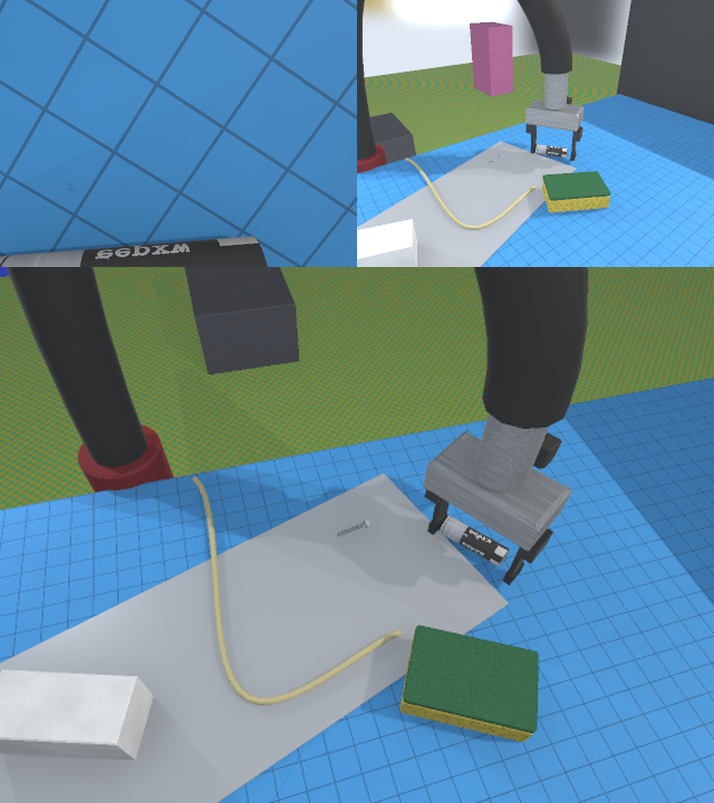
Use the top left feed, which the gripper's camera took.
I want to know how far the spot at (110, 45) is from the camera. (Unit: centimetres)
Around 9.3 centimetres.
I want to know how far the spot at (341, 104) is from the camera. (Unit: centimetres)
Around 10.0 centimetres.
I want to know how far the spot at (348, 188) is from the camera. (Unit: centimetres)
Around 10.4 centimetres.
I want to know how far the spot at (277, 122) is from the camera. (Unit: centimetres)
Around 9.9 centimetres.
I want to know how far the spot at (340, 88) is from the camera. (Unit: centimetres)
Around 10.0 centimetres.
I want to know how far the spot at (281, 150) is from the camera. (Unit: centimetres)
Around 10.1 centimetres.
